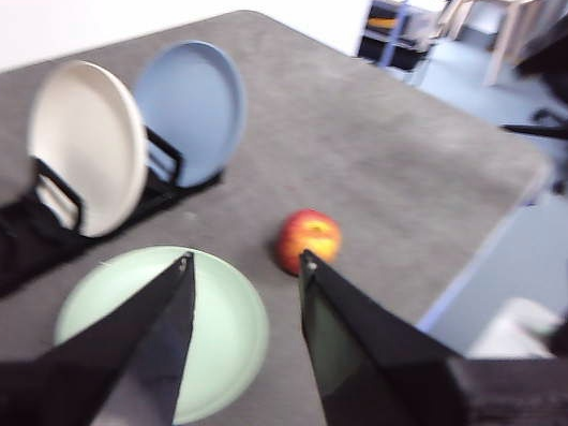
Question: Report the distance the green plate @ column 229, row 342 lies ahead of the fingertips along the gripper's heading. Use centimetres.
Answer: Along the gripper's pointing direction, the green plate @ column 229, row 342 lies ahead of the fingertips by 30.3cm.

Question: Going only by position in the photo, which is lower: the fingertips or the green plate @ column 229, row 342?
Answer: The green plate @ column 229, row 342 is lower in the photo.

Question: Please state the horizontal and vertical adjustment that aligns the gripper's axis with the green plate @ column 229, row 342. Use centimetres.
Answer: In the tool frame, pointing the fingers straight at the green plate @ column 229, row 342 calls for a shift of 2.0cm left and 27.3cm down.

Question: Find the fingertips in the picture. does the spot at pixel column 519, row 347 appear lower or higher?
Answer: The spot at pixel column 519, row 347 is lower in the picture.

